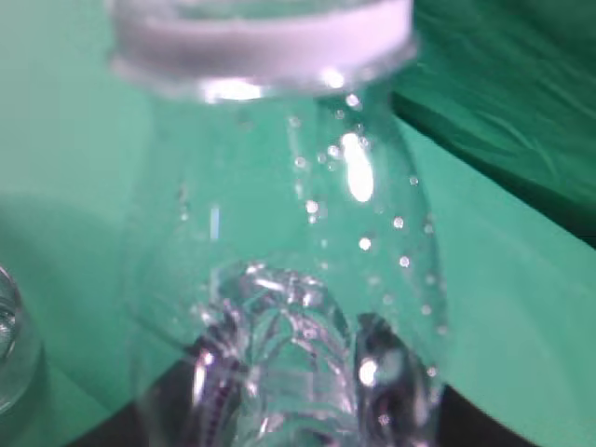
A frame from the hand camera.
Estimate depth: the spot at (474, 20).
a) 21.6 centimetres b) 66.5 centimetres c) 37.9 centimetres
c
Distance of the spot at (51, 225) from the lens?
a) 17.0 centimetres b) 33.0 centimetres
b
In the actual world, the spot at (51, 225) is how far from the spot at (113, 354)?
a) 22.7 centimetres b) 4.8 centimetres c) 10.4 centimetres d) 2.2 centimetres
c
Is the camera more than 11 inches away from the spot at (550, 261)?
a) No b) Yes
b
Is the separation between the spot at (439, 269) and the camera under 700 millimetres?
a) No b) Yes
b
